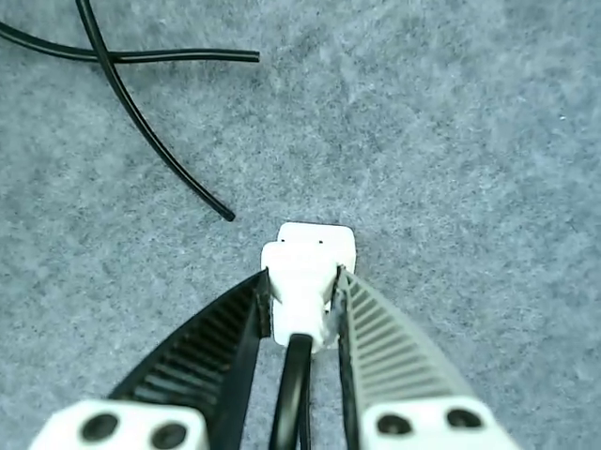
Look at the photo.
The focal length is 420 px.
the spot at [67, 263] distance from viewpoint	7 inches
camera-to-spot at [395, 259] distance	7 inches
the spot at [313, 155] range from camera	7 inches
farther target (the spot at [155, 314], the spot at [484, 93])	The spot at [155, 314]
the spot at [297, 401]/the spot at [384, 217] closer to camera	The spot at [297, 401]
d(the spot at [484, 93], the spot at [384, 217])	2 inches
